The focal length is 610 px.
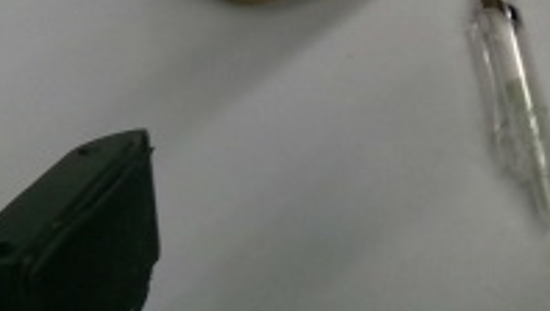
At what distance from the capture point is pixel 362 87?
16.8cm

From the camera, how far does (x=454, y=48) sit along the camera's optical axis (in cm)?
17.1

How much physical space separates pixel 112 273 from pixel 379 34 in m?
0.115

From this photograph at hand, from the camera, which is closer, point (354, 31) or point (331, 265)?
point (331, 265)

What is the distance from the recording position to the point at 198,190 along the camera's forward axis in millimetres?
160

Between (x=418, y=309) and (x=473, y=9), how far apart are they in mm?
89

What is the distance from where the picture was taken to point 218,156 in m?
0.163

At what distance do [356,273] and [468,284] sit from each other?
2.8 cm

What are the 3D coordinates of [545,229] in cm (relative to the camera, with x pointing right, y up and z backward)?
(7.1, -1.9, -15.3)

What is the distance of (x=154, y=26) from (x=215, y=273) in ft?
0.240

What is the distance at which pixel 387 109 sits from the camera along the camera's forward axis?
165 millimetres

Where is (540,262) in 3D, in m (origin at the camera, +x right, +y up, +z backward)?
(0.068, -0.027, -0.150)

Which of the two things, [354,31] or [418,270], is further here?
[354,31]

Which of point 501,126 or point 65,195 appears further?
point 501,126

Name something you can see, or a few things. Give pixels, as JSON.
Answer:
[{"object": "clear pen", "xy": [498, 29]}]

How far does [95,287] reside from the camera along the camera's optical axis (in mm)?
80

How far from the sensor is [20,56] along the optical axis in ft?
0.572

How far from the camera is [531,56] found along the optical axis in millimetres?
168
